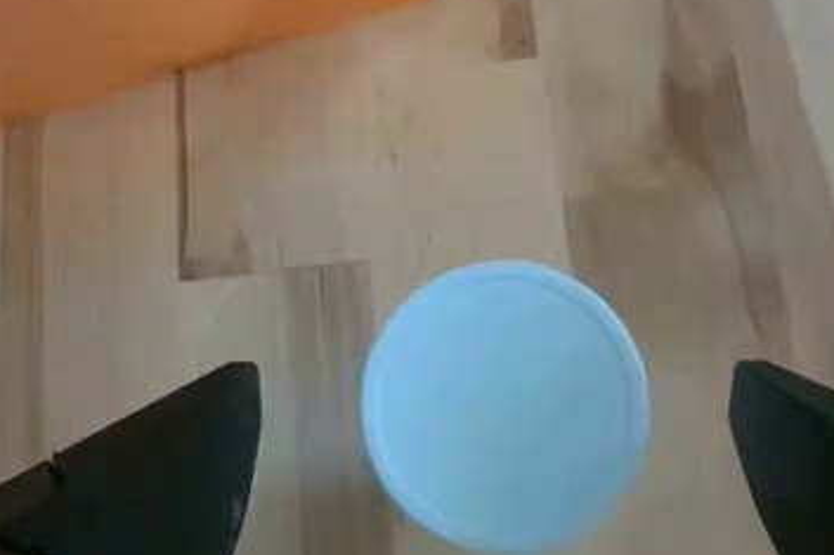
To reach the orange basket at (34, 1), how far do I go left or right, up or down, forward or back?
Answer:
Measured from the fingertips in the gripper frame, the orange basket lies 8.7 cm left, 5.3 cm up and 5.4 cm forward.
